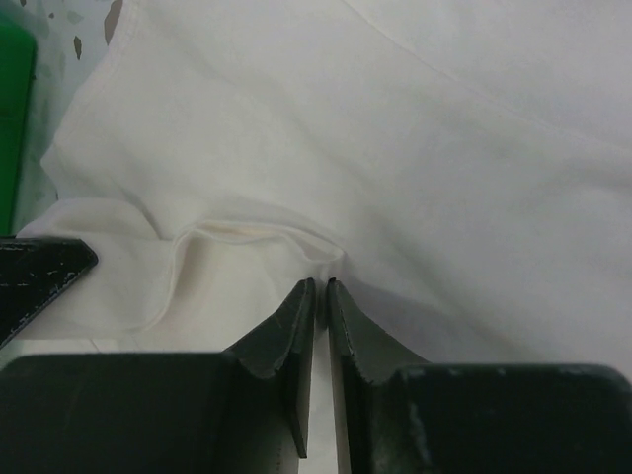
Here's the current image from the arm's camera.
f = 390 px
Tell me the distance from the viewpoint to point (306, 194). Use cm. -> 15.6
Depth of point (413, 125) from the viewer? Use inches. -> 5.2
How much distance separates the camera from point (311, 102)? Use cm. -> 15.0
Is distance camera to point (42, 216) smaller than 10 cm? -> No.
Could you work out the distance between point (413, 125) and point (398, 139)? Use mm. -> 7
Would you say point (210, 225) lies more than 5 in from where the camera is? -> Yes.
